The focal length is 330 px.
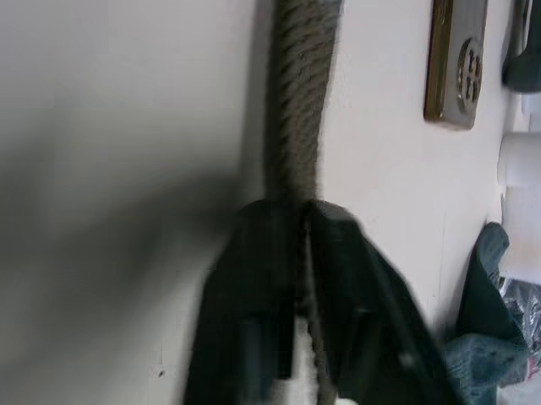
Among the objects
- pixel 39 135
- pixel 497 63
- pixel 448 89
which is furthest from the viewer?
pixel 497 63

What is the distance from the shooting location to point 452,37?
19.9 centimetres

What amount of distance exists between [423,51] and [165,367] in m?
0.208

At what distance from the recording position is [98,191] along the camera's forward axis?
2.88 inches

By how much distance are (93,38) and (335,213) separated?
65mm

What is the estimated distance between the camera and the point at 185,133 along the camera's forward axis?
0.282ft

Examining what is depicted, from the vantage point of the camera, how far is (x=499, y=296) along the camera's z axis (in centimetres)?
33.2

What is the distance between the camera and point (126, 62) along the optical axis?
7.4 cm

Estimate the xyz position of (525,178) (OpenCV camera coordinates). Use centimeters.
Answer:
(32.7, -2.9, 42.1)

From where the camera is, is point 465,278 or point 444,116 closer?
point 444,116

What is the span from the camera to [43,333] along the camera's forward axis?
0.229 ft

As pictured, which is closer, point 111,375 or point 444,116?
point 111,375

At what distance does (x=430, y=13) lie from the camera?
196 mm

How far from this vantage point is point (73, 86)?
67 mm

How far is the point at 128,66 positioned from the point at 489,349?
36.8cm

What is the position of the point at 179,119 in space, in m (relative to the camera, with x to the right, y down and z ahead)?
(-0.023, -0.021, 0.084)

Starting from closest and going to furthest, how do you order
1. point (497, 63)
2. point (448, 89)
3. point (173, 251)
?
point (173, 251) < point (448, 89) < point (497, 63)

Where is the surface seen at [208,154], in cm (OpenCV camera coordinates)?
(-1.7, -1.3, 9.1)

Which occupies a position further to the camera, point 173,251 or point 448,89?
point 448,89

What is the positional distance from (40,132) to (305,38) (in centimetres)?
7.2

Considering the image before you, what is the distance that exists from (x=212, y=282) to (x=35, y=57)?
54 millimetres

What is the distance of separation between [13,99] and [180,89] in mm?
35

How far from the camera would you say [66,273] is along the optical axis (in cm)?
7.1
